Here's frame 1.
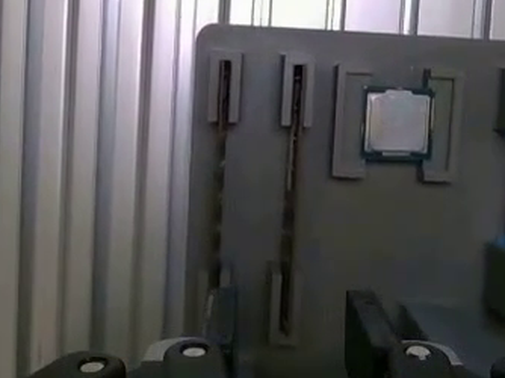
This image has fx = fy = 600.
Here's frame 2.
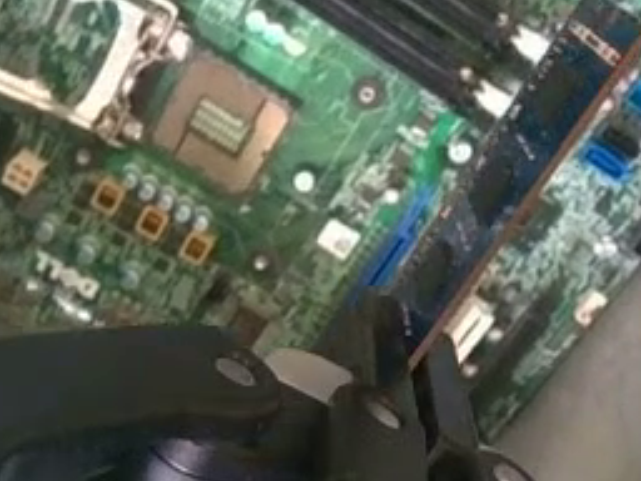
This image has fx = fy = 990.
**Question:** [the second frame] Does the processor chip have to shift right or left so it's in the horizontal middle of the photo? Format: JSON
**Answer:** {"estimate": "right"}

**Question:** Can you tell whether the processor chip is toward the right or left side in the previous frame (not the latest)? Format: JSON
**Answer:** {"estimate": "right"}

